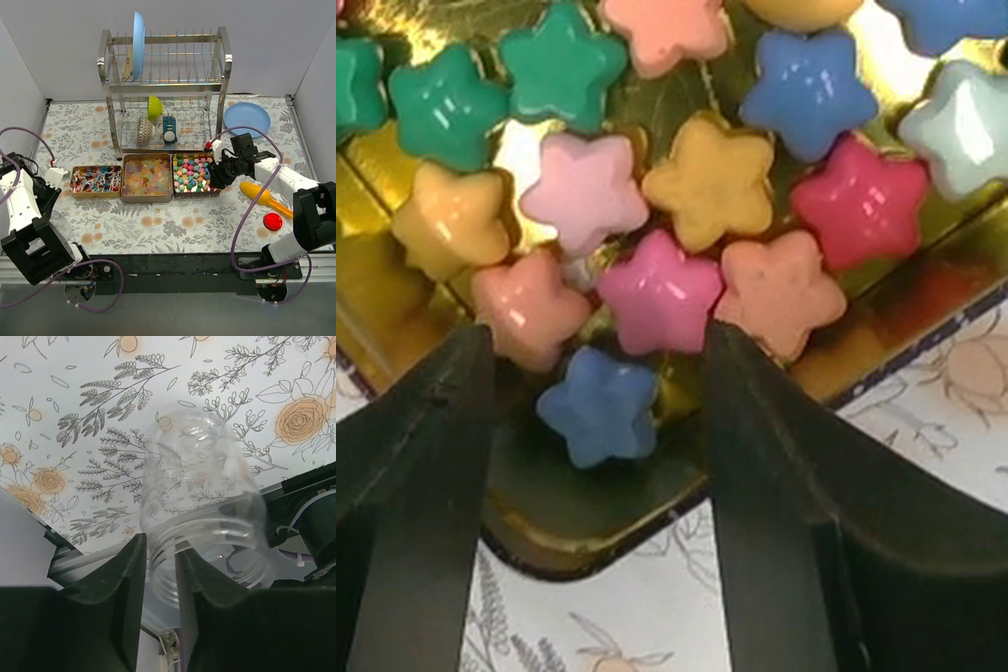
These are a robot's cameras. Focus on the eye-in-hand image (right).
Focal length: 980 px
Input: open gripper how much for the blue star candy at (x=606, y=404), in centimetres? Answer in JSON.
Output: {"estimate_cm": 2.2}
